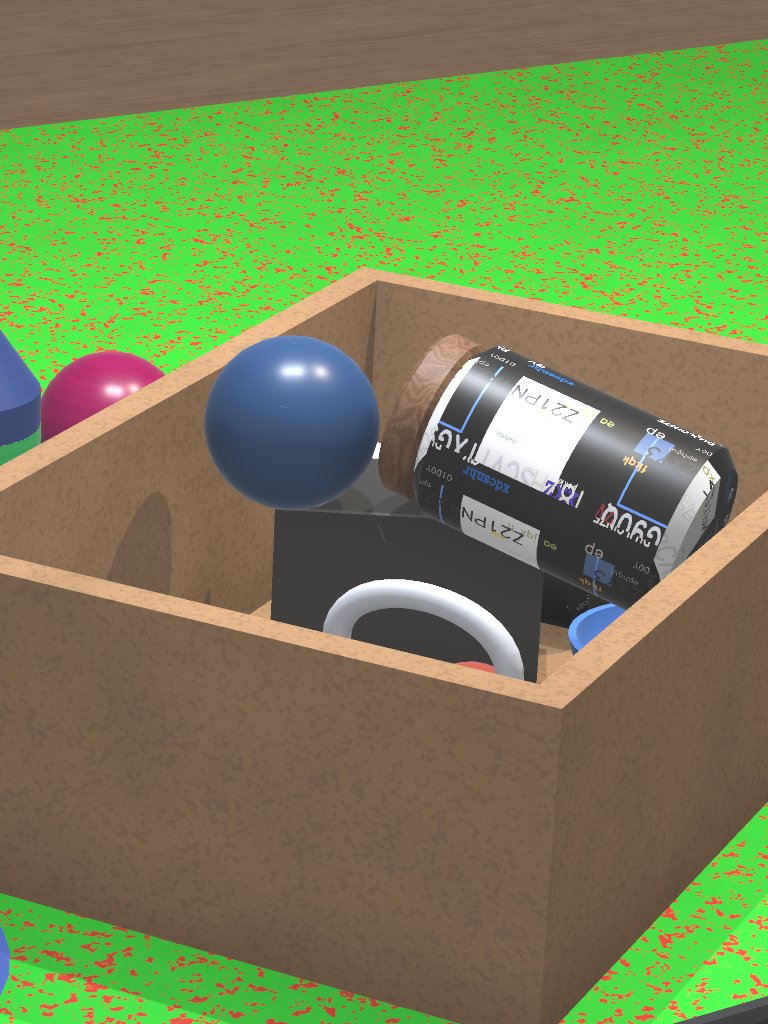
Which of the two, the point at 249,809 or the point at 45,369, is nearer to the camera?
the point at 249,809

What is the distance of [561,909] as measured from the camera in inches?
45.32

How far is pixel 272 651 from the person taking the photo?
115.6 cm

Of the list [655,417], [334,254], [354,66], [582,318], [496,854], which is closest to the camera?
[496,854]

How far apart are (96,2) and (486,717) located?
467.6 centimetres

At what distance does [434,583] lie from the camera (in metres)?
1.37

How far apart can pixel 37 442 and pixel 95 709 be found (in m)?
0.25

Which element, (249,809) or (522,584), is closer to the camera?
(249,809)

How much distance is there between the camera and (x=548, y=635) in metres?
1.47

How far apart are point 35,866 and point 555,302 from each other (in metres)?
0.74

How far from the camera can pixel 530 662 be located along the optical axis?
4.542 feet

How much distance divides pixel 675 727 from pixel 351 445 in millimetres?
188

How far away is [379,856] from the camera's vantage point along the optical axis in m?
1.16

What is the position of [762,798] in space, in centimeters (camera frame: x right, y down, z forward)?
(14.1, 10.7, 132.9)

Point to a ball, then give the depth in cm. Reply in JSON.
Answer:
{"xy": [291, 422], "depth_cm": 132.3}

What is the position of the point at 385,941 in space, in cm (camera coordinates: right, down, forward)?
(0.0, 14.1, 117.1)

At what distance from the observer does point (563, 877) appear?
1.15 m

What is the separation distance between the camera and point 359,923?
117.4 cm
